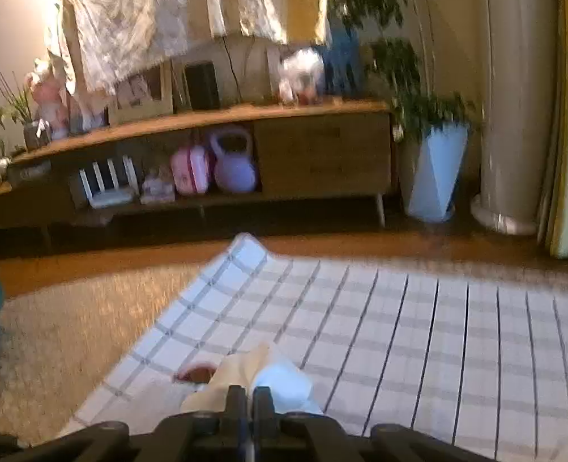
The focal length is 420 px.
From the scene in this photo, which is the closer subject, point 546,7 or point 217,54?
point 546,7

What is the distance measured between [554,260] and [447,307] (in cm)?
124.0

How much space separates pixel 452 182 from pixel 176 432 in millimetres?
1726

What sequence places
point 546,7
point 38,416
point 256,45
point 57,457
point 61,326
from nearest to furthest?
point 57,457 → point 38,416 → point 61,326 → point 546,7 → point 256,45

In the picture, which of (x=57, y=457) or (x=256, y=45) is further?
(x=256, y=45)

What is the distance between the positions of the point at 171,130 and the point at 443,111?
1038 mm

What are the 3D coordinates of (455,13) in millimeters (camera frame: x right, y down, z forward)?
(693, -895, 1442)

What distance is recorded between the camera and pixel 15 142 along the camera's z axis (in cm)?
186.8

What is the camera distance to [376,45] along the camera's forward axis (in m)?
1.558

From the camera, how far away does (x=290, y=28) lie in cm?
158.4

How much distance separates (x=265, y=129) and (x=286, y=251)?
46.1cm

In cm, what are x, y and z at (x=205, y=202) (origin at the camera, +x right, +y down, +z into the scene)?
(-31.7, -11.8, 169.4)

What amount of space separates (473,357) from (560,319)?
0.139m

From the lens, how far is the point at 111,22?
5.150 ft

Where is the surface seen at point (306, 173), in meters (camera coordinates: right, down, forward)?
(0.085, -0.221, 1.602)

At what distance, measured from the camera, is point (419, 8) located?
145.0cm

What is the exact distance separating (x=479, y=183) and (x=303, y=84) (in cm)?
88.7

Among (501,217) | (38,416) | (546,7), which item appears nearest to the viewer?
(38,416)

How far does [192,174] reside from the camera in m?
1.658

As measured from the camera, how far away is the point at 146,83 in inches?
69.81

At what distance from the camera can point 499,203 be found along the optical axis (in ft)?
5.120

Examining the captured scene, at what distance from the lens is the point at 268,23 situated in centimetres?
154.3

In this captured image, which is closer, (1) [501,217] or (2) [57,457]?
(2) [57,457]
